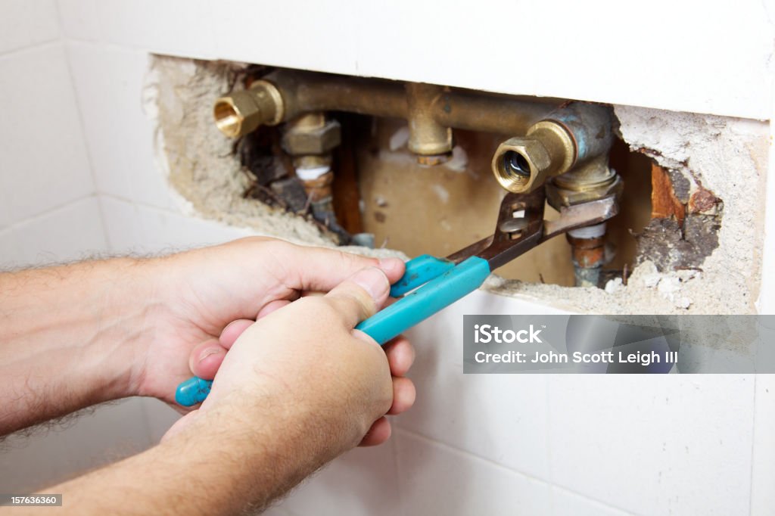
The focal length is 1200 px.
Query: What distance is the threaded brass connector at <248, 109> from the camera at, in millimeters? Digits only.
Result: 622
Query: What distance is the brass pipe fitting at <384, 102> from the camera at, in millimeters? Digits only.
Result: 623
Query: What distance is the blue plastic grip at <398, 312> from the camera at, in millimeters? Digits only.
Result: 500
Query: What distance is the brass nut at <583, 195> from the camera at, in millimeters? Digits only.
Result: 560
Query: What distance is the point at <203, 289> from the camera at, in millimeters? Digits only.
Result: 573
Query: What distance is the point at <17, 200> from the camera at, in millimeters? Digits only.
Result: 696
